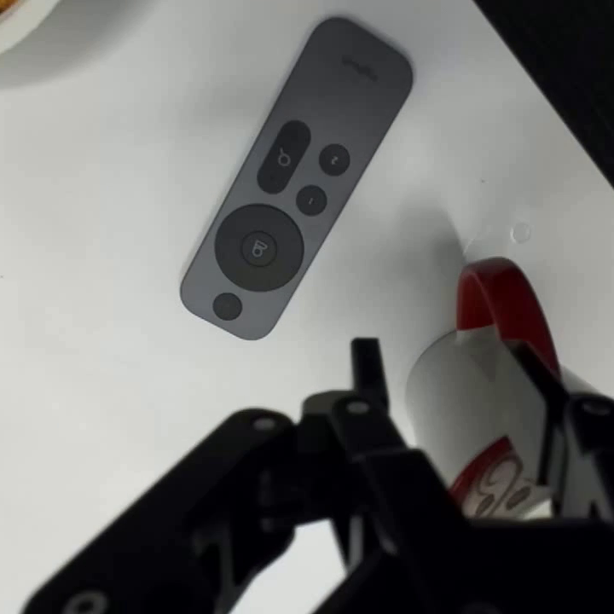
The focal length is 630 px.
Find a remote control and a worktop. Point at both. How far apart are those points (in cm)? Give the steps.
Remote control: pixel (298, 180), depth ≈ 27.2 cm
Worktop: pixel (97, 427), depth ≈ 30.8 cm
Difference across the image ≈ 15.2 cm
Depth difference = 30.8 - 27.2 = 3.6 cm
Straight-line distance = sqrt(difference across the image^2 + depth difference^2) = sqrt(15.2^2 + 3.6^2) = 15.6 cm
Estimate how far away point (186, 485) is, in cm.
10.1
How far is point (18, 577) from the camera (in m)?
0.333
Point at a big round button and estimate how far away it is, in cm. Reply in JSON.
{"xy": [258, 247], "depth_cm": 28.0}
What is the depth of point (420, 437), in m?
0.265
